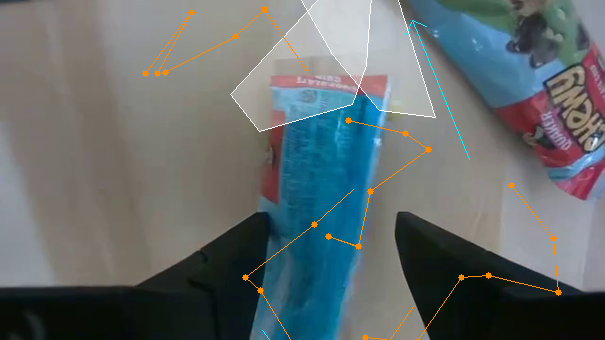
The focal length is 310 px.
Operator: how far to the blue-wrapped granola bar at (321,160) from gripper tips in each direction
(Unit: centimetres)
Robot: Left: 0.5 cm / up: 2.5 cm / back: 0.4 cm
